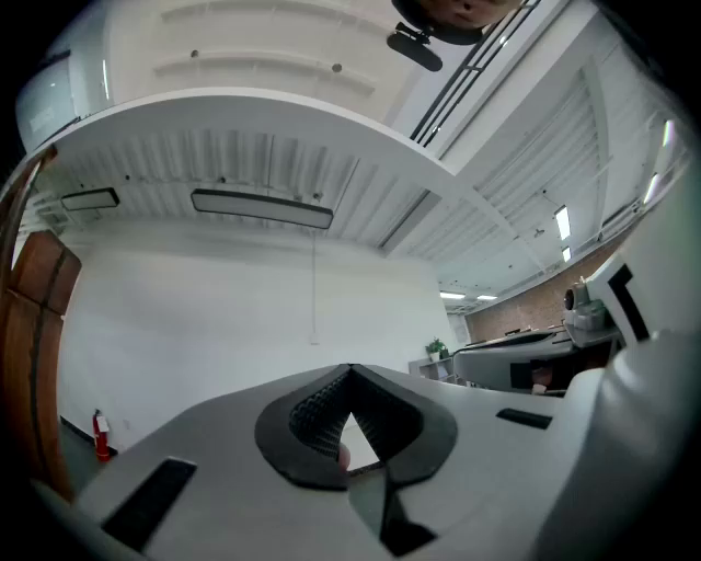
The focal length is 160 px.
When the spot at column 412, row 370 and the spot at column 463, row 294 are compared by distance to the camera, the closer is the spot at column 412, row 370.
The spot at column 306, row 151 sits 115 centimeters from the camera.
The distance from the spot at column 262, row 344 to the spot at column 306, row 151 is 167 centimeters.
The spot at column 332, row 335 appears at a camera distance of 154 centimeters.
